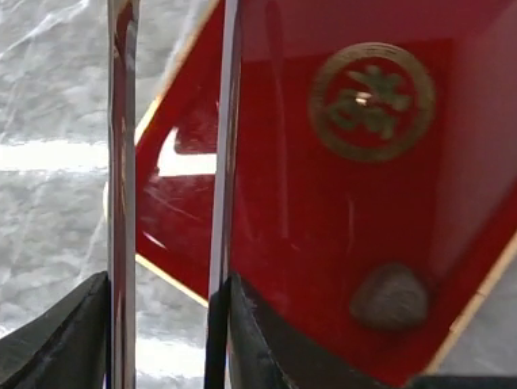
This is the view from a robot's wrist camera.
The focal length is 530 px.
### Please work out how wide the chocolate at 390,300 is. Answer in cm. A rough figure will do.
approx. 3 cm

### Please report the distance between the lens and the red tray at 426,4. Answer in cm. A rough figure will do.
approx. 24 cm

